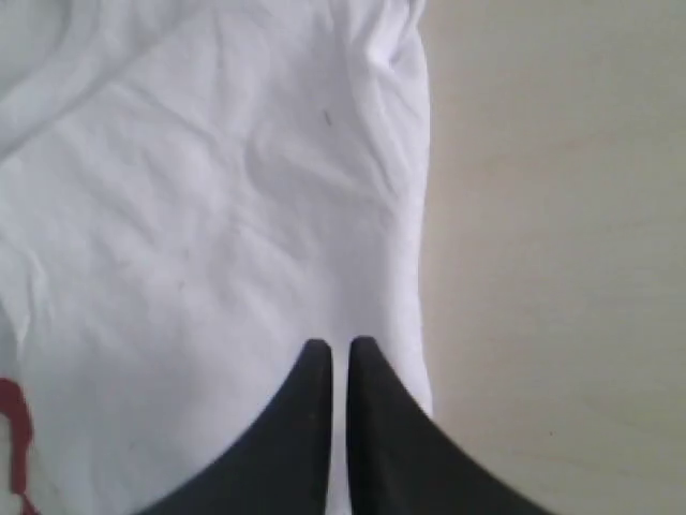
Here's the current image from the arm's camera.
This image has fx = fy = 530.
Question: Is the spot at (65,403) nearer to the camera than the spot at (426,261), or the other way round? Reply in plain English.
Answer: the spot at (426,261)

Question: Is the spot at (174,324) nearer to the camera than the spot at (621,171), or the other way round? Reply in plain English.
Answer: the spot at (621,171)

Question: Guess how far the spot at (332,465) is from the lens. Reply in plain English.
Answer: The spot at (332,465) sits about 6.4 inches away.

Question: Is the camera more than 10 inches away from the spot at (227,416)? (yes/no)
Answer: No.

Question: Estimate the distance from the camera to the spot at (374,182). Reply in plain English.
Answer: Depth: 6.6 inches.

